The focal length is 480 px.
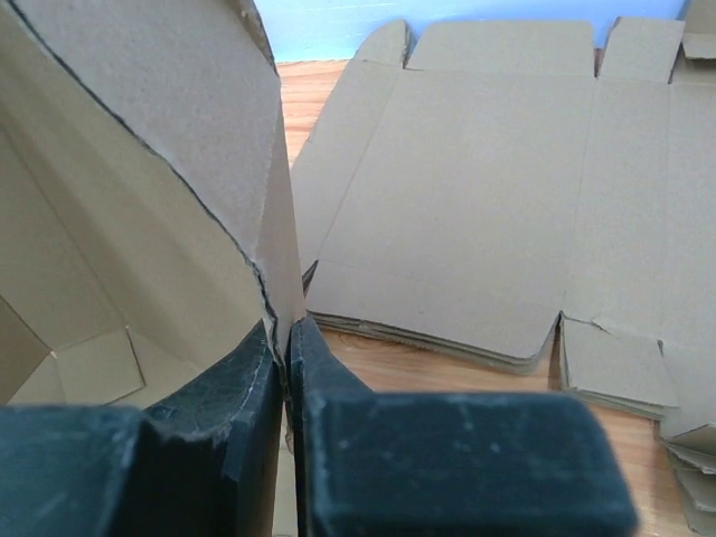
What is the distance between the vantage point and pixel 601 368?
1.004ft

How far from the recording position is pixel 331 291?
13.98 inches

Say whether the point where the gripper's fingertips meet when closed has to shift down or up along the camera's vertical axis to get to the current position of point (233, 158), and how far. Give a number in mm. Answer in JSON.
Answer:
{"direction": "up", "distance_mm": 41}

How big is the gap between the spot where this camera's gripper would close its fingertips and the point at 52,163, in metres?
0.186

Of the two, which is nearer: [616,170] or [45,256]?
[45,256]

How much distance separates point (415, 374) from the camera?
0.336 meters

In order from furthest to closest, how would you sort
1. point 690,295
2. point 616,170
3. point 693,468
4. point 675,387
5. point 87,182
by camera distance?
point 616,170
point 690,295
point 675,387
point 693,468
point 87,182

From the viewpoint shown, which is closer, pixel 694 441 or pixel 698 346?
pixel 694 441

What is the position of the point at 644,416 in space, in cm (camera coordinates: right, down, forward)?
(16.9, 8.8, 30.3)

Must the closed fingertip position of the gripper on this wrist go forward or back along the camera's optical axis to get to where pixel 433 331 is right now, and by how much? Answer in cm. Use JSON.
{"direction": "forward", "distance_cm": 17.0}

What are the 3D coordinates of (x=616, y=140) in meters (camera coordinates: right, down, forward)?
(0.214, -0.107, 0.420)

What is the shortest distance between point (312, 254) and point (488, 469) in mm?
360

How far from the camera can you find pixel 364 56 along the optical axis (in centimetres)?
52.5

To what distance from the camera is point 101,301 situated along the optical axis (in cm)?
32.5

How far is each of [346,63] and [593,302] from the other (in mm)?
370

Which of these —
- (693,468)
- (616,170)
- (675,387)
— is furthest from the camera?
(616,170)

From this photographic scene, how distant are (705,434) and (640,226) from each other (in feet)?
0.511

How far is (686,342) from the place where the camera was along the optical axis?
32.0 cm

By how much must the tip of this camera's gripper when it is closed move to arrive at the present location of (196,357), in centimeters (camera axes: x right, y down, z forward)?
(-9.0, 4.5, 17.5)

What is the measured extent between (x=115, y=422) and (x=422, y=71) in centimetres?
52.5

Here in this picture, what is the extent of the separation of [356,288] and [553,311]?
13.5 cm

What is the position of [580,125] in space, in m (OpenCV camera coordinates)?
(0.190, -0.123, 0.434)

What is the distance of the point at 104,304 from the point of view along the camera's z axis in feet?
1.077

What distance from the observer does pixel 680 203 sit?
37.9cm

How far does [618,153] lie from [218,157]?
0.403 meters

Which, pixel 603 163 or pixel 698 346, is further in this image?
pixel 603 163

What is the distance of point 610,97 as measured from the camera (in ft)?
1.471
